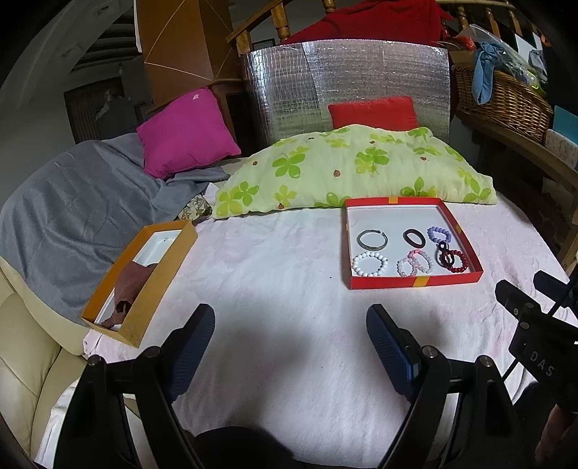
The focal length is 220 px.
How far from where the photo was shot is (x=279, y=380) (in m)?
0.277

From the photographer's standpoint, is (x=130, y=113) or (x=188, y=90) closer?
(x=188, y=90)

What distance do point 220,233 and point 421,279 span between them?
49.7cm

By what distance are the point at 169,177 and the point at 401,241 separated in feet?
2.697

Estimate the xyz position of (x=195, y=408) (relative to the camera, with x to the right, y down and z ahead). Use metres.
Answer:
(-0.144, 0.248, 0.252)

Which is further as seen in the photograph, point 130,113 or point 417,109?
point 130,113

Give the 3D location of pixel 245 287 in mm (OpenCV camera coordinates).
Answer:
(-83, 77, 420)

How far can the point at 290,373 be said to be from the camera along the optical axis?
282 mm

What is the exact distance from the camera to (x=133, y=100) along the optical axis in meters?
2.686

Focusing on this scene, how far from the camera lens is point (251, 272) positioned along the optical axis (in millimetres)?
448

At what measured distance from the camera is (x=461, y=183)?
1.555ft

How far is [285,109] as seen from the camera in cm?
97.1

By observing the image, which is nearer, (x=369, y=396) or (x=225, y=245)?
(x=369, y=396)

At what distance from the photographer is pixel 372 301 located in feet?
1.134

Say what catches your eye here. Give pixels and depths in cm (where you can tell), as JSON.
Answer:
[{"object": "grey blanket", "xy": [72, 209]}, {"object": "brown cloth", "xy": [130, 285], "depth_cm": 39.8}, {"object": "orange box", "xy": [145, 307], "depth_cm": 38.4}]

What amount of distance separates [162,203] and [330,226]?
0.546m

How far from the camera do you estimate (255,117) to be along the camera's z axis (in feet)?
3.332

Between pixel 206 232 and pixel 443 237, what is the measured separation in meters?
0.618
